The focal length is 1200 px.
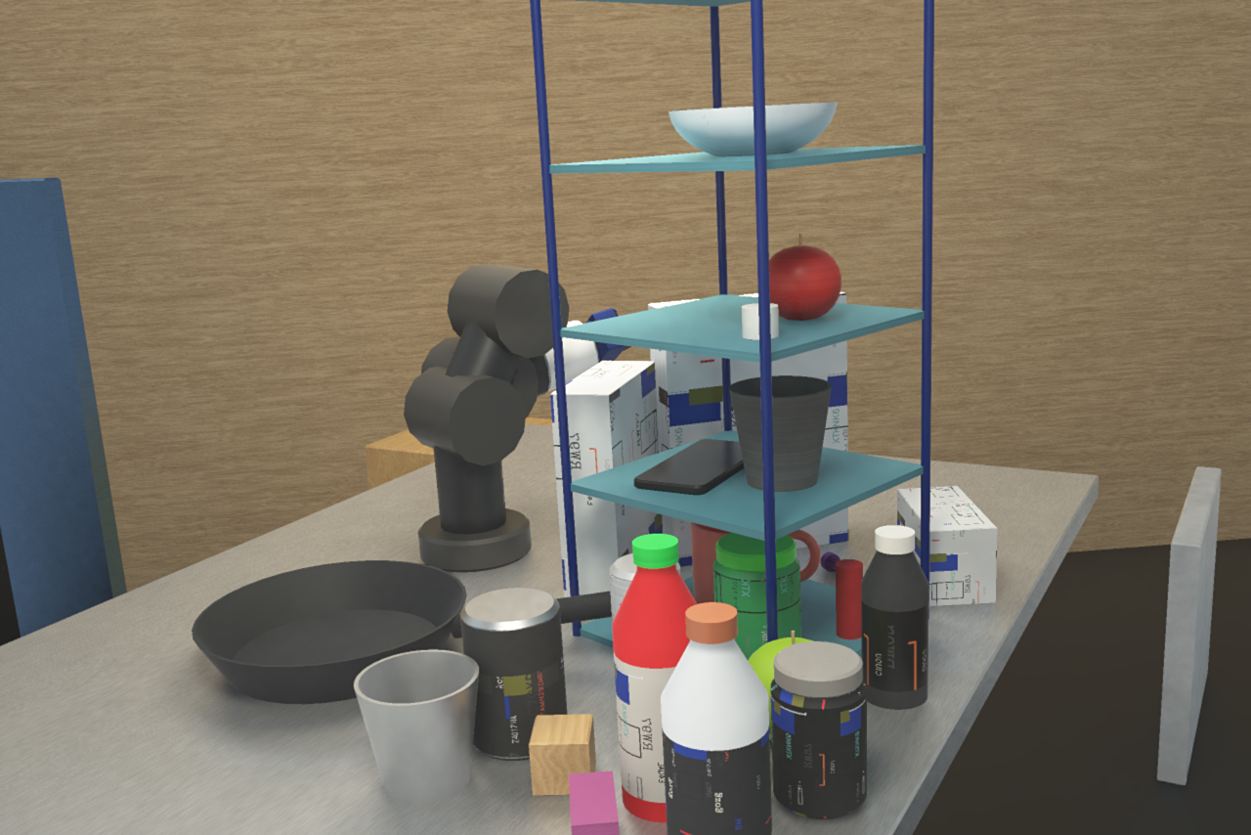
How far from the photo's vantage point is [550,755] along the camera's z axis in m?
0.830

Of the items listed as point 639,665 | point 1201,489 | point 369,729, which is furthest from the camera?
point 1201,489

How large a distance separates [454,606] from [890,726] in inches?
16.18

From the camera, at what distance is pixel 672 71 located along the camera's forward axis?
10.673ft

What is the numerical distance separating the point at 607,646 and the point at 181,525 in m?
2.683

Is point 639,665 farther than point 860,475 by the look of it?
No

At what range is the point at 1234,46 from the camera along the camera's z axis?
335.4 cm

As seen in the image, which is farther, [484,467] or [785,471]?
[484,467]

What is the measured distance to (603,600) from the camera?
1.005 m

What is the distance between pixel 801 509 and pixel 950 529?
0.215 m

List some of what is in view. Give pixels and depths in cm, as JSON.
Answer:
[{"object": "cup", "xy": [789, 429], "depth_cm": 98.8}, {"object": "block", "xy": [593, 804], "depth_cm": 76.8}]

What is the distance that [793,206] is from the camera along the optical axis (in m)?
3.364

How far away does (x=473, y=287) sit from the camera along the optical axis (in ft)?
4.199

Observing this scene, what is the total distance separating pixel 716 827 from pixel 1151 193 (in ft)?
10.574

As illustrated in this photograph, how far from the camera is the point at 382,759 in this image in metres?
0.833

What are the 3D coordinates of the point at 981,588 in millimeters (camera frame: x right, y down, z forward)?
(332, 159, 1117)

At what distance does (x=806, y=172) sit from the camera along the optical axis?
334.4 centimetres

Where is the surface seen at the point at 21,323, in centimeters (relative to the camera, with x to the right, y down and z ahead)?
(-115.0, -18.0, 228.8)
